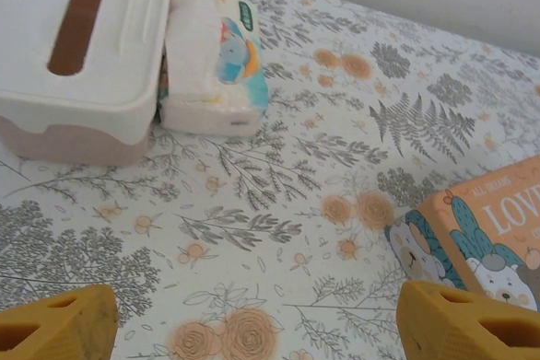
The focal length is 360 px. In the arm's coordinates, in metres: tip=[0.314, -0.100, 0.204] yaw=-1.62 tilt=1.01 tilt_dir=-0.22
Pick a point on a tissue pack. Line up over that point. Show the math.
Tissue pack: pixel (212, 65)
Spot straight below the gripper: (184, 354)
Error right in the picture ≈ -0.002 m
Error up in the picture ≈ 0.213 m
Picture right, in the arm's axes = (cos(yaw), sin(yaw)) = (cos(-1.62), sin(-1.62)) = (-0.049, -0.999)
Picture up, in the arm's axes = (-sin(yaw), cos(yaw)) = (0.999, -0.049)
Move = error right · picture right + error up · picture up = -0.002 · (-0.049, -0.999) + 0.213 · (0.999, -0.049) = (0.213, -0.008) m
Target = tip + move = (0.314, -0.100) + (0.213, -0.008) = (0.527, -0.108) m
Distance to move = √(0.213² + (-0.008)²) = 0.213 m
Lined up before the move (within 0.02 m)? 0.213 ≥ 0.02, so no
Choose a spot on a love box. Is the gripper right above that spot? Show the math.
Love box: pixel (498, 226)
Spot straight below the gripper: (184, 354)
Error right in the picture ≈ 0.239 m
Error up in the picture ≈ 0.092 m
Picture right, in the arm's axes = (cos(yaw), sin(yaw)) = (cos(-1.62), sin(-1.62)) = (-0.049, -0.999)
Picture up, in the arm's axes = (-sin(yaw), cos(yaw)) = (0.999, -0.049)
Move = error right · picture right + error up · picture up = 0.239 · (-0.049, -0.999) + 0.092 · (0.999, -0.049) = (0.080, -0.243) m
Target = tip + move = (0.314, -0.100) + (0.080, -0.243) = (0.394, -0.343) m
Distance to move = √(0.080² + (-0.243)²) = 0.256 m
Lined up (within 0.02 m)? 0.256 ≥ 0.02, so no
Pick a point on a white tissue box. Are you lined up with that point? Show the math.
White tissue box: pixel (61, 47)
Spot straight below the gripper: (184, 354)
Error right in the picture ≈ -0.111 m
Error up in the picture ≈ 0.186 m
Picture right, in the arm's axes = (cos(yaw), sin(yaw)) = (cos(-1.62), sin(-1.62)) = (-0.049, -0.999)
Picture up, in the arm's axes = (-sin(yaw), cos(yaw)) = (0.999, -0.049)
Move = error right · picture right + error up · picture up = -0.111 · (-0.049, -0.999) + 0.186 · (0.999, -0.049) = (0.191, 0.102) m
Target = tip + move = (0.314, -0.100) + (0.191, 0.102) = (0.505, 0.002) m
Distance to move = √(0.191² + 0.102²) = 0.217 m
Lined up (within 0.02 m)? 0.217 ≥ 0.02, so no
